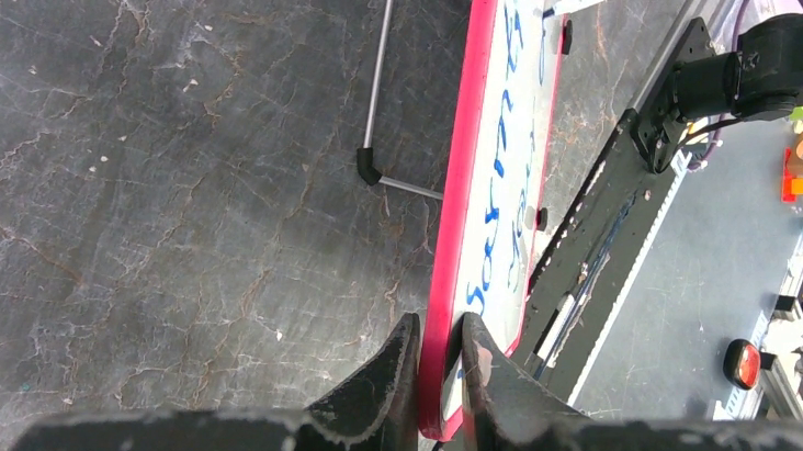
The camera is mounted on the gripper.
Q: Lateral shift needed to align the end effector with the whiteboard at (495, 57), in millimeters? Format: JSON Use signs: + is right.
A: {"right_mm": 16}
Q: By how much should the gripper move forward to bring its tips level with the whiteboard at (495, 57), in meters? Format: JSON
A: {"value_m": 0.047}
